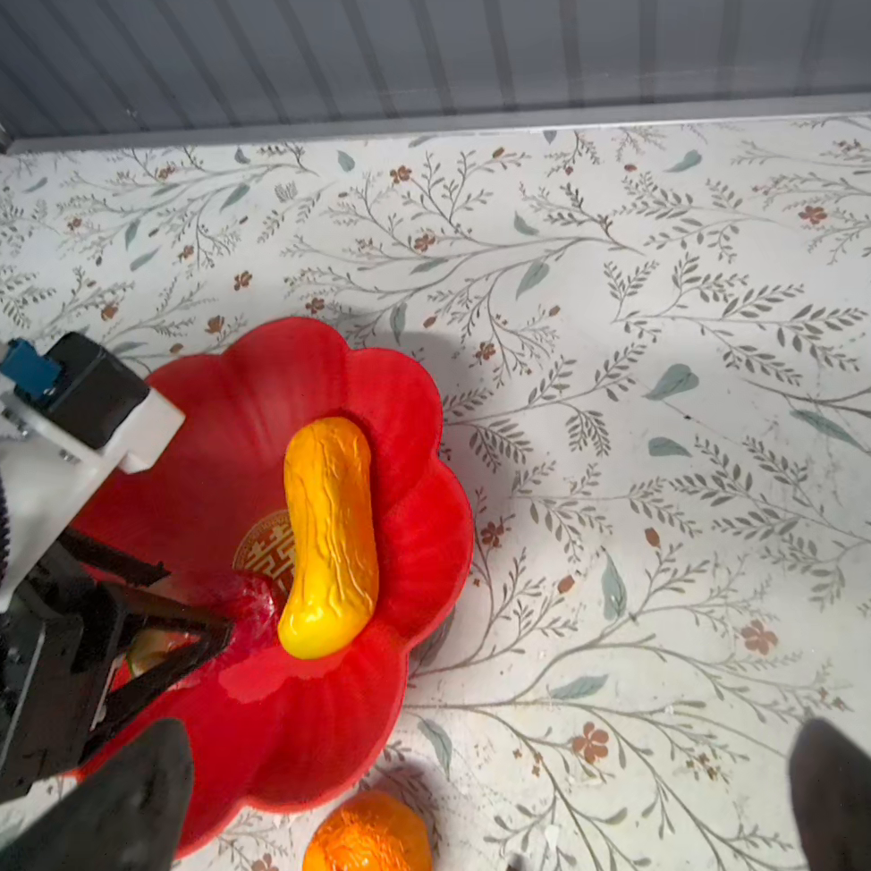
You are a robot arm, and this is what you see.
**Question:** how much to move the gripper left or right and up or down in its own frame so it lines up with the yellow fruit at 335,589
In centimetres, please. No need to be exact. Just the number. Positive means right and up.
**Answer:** [-7, -11]

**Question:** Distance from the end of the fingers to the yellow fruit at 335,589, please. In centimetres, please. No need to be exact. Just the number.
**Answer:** 21

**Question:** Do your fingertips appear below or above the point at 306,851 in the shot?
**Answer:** above

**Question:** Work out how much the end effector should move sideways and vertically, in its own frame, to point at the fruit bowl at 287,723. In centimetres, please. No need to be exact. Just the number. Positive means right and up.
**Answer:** [-10, -17]

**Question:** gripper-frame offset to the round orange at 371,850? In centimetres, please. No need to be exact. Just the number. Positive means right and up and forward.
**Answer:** [-5, -17, 8]

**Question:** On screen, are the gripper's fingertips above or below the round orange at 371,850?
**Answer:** above

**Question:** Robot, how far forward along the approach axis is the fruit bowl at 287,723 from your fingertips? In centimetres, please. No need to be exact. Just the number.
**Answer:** 14

